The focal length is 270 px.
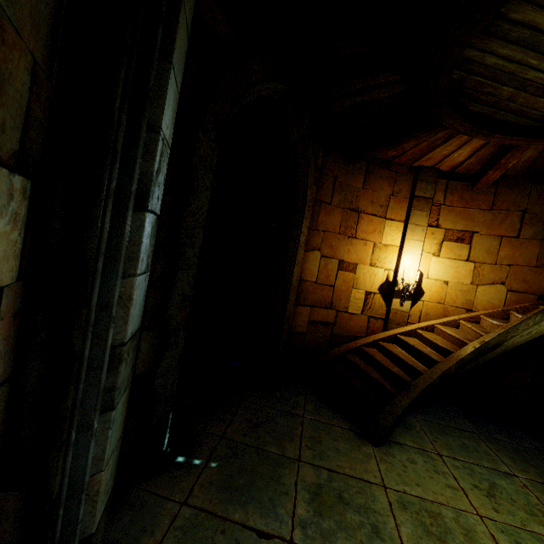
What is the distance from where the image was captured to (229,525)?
264 cm

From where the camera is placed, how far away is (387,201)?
23.1ft

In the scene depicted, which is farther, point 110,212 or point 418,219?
point 418,219

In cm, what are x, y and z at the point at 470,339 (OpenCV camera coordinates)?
(383, 130, 525)

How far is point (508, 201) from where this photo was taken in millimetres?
6539

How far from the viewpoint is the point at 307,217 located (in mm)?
5953

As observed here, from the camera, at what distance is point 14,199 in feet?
3.11

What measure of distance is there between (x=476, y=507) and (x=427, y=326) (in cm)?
383

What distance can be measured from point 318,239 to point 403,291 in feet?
8.70

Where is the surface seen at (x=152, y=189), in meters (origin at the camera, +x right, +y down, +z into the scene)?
(-0.64, -0.44, 1.46)

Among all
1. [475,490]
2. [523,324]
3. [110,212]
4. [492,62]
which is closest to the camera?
[110,212]

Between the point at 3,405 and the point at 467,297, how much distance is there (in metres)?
8.27

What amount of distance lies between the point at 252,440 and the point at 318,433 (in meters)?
1.13

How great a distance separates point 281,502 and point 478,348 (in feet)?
12.6

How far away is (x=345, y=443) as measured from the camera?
427 centimetres

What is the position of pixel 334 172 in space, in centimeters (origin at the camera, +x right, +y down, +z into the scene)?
(149, -238, 649)

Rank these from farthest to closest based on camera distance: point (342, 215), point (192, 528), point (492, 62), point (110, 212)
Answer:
point (342, 215) → point (492, 62) → point (192, 528) → point (110, 212)

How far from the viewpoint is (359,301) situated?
23.4ft

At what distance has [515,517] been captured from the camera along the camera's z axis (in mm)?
3418

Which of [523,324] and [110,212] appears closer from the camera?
[110,212]

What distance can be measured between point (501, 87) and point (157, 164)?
15.1 feet

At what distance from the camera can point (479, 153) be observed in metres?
5.83

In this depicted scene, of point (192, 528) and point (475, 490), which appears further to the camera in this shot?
point (475, 490)
